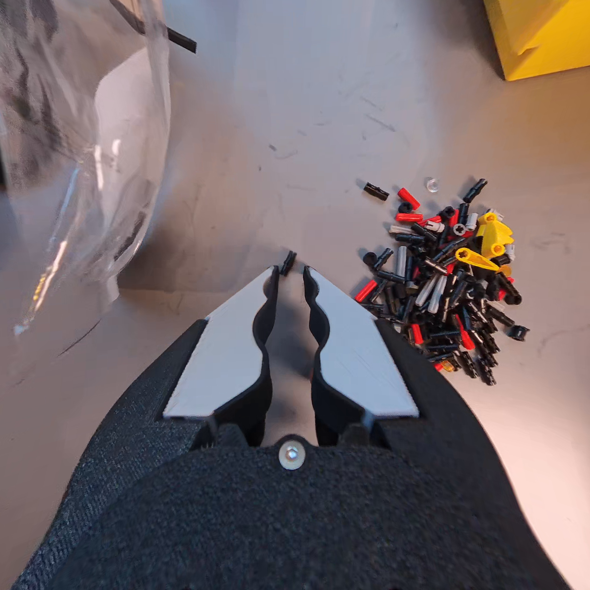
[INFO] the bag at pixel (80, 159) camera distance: 7.4 cm
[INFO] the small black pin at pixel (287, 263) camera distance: 15.1 cm
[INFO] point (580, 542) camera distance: 14.4 cm
